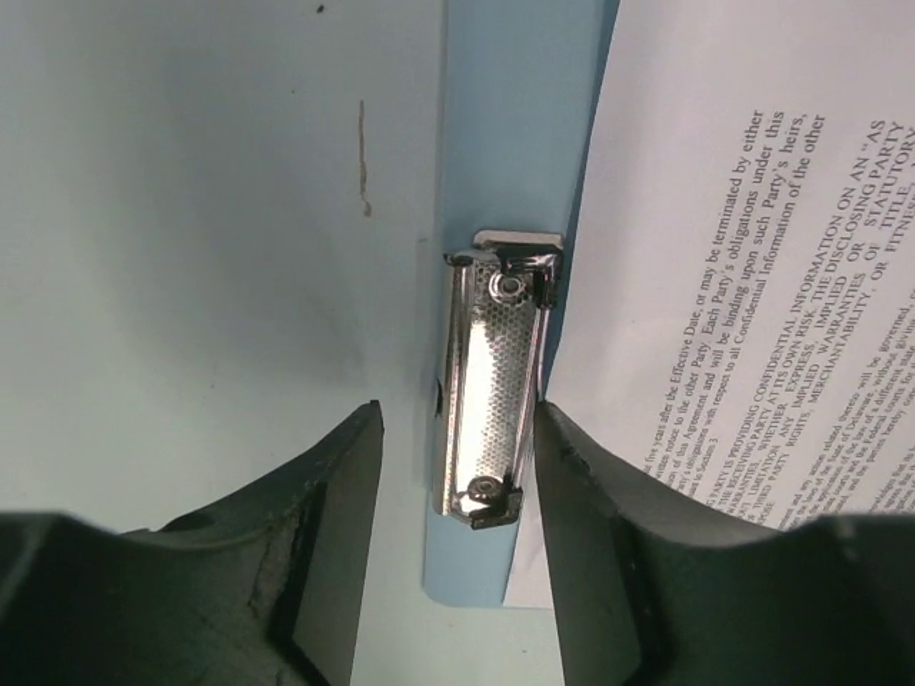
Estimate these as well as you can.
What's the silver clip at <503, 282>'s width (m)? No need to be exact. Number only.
0.03
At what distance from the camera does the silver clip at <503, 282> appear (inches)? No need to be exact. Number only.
6
